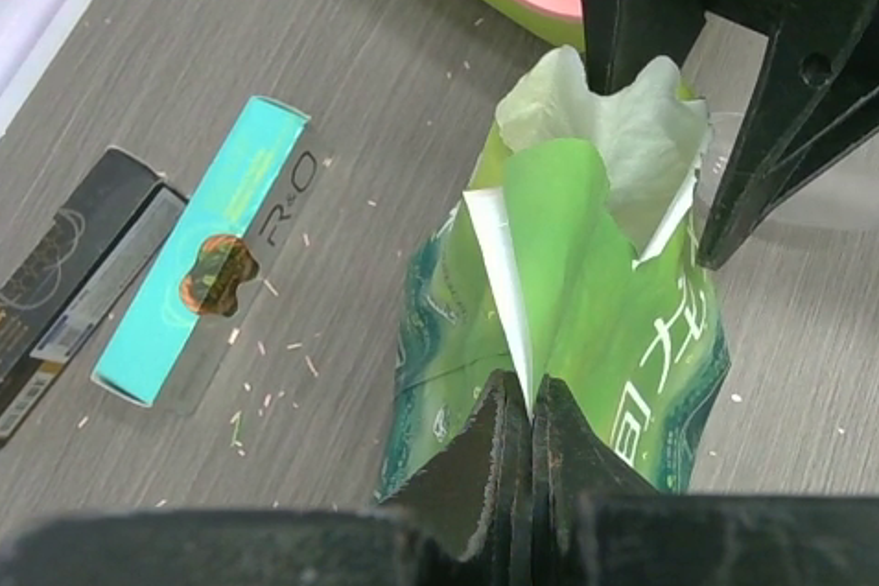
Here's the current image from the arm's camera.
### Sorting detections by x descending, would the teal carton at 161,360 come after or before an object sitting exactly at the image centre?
After

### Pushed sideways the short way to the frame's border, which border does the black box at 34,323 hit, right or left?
Left

